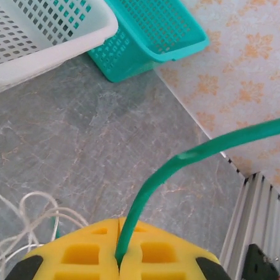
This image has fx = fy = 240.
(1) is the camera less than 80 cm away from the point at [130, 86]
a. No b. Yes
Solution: b
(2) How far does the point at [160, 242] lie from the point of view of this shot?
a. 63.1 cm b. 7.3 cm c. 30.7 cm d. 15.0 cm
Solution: b
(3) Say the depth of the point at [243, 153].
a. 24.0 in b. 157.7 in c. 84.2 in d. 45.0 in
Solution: a
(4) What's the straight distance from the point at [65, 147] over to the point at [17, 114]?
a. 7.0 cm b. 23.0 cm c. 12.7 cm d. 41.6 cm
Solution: a
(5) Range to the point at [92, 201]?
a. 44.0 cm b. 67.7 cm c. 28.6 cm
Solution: c
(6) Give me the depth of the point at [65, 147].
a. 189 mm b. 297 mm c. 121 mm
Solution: b
